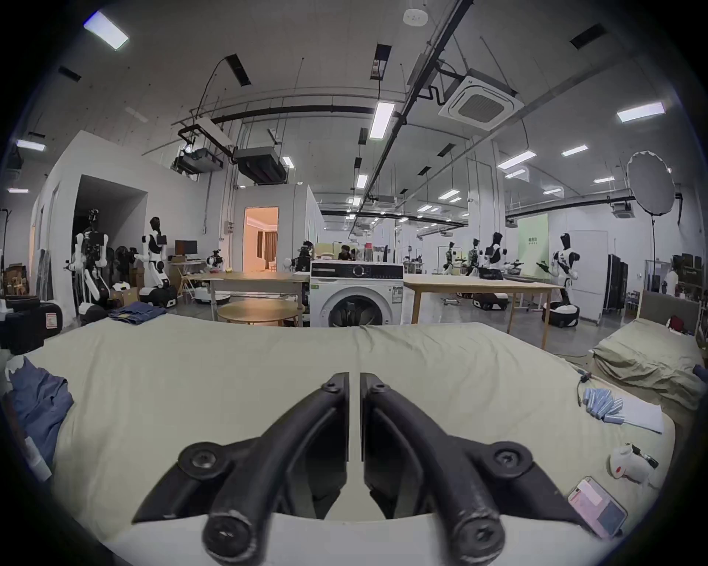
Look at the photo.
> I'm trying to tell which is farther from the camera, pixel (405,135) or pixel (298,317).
Pixel (405,135).
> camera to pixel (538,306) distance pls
3.47 m.
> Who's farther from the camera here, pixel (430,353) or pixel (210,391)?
Pixel (430,353).
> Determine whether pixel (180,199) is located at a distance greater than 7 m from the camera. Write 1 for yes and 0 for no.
0
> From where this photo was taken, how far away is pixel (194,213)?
4.63 m.
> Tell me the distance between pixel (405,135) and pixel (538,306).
6.49 m.
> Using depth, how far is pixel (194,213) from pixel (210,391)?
6.38 m.
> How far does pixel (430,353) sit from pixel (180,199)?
6.35 m.
